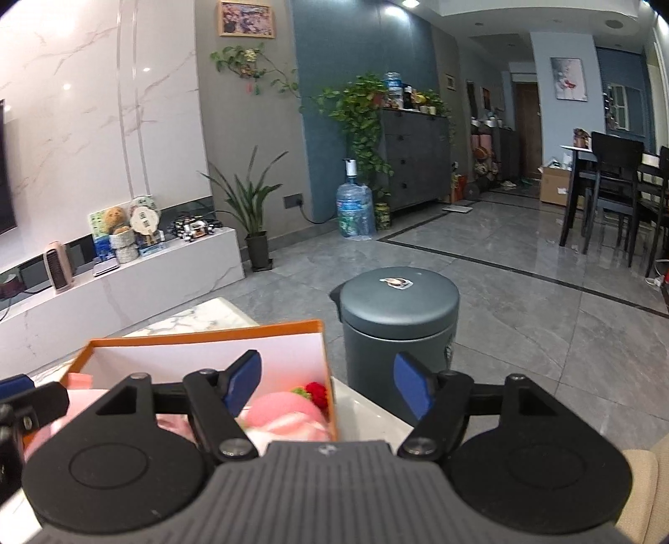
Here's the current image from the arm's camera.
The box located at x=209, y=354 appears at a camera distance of 1.0 feet.
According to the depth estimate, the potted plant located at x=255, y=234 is 5.9 feet from the camera.
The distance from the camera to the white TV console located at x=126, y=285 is 4.3 feet.
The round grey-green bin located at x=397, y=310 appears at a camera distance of 1.8 feet.
